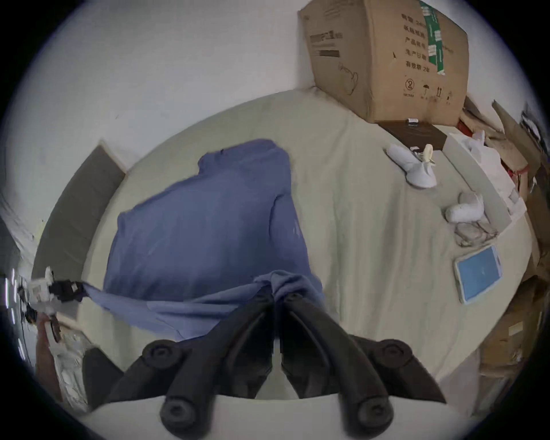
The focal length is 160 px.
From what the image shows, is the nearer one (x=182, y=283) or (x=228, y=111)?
(x=182, y=283)

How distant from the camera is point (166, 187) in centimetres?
45.4

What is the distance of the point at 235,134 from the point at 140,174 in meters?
0.622

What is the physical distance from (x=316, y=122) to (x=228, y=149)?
0.909 feet

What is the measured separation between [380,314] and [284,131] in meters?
0.481

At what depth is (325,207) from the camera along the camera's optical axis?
260mm

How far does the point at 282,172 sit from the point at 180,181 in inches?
12.61

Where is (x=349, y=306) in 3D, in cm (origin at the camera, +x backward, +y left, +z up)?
(-17.3, -9.4, -10.8)

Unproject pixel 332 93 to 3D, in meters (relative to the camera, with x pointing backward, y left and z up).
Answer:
(-0.552, -0.257, 0.564)

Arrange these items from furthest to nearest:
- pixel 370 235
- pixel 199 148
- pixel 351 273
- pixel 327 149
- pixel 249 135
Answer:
pixel 199 148 → pixel 249 135 → pixel 327 149 → pixel 370 235 → pixel 351 273

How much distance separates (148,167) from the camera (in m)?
0.678

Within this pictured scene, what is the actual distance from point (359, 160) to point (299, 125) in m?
0.233

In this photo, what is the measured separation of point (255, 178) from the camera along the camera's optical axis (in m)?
0.325

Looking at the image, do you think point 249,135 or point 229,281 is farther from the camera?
point 249,135

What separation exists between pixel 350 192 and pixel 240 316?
26.3cm

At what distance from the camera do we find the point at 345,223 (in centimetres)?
23.6

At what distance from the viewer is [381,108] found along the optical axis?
1.120ft

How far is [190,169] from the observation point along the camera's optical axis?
460mm

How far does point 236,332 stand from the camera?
59 mm

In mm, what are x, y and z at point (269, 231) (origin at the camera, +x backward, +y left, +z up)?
(-248, 9, -17)

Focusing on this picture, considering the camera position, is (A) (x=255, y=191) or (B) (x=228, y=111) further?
(B) (x=228, y=111)

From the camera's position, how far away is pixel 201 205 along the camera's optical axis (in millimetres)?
323

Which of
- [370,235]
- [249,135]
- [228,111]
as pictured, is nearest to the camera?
[370,235]
